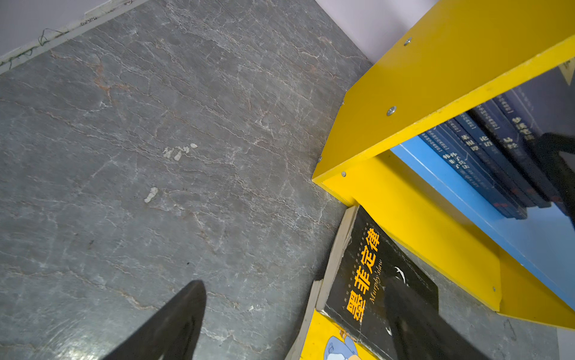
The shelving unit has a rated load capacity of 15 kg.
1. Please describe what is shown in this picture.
The picture shows a yellow and blue shelf holding a row of dark books, with a black book with yellow lettering lying below it and a grey marbled floor stretching to the left.
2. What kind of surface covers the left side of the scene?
It is a grey floor with a marbled, veined pattern.
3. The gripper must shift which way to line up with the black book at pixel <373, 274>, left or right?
Right.
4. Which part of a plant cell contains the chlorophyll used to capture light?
The chloroplast
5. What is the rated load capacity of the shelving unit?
The rated load capacity of the shelving unit is 15 kg.
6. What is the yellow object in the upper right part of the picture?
It is a yellow shelving unit with a blue shelf panel.
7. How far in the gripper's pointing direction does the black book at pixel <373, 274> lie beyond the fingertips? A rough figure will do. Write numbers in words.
Thirteen centimetres.
